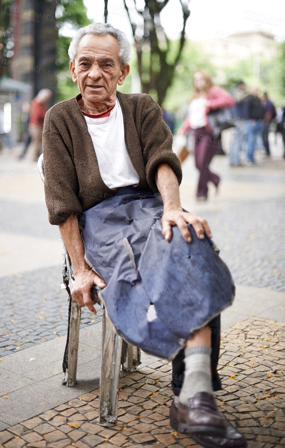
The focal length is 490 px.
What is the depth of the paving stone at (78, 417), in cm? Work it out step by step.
Opposite edges: (68, 419), (84, 417)
True size ≈ 8.2 cm
Size in the image = √((84 - 68)² + (419 - 417)²) = 16 px
Distance = focal length · true size / size in the image = 490 · 8.2 / 16 = 251.1 cm
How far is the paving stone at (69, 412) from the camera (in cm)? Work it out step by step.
Opposite edges: (59, 413), (77, 410)
True size ≈ 9.4 cm
Size in the image = √((77 - 59)² + (413 - 410)²) = 18 px
Distance = focal length · true size / size in the image = 490 · 9.4 / 18 = 255.9 cm
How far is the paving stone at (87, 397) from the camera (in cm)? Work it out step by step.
Opposite edges: (78, 398), (96, 395)
True size ≈ 10.4 cm
Size in the image = √((96 - 78)² + (398 - 395)²) = 18 px
Distance = focal length · true size / size in the image = 490 · 10.4 / 18 = 283.1 cm
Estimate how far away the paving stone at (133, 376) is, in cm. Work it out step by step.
Opposite edges: (124, 377), (144, 375)
True size ≈ 12.2 cm
Size in the image = √((144 - 124)² + (377 - 375)²) = 20 px
Distance = focal length · true size / size in the image = 490 · 12.2 / 20 = 298.9 cm
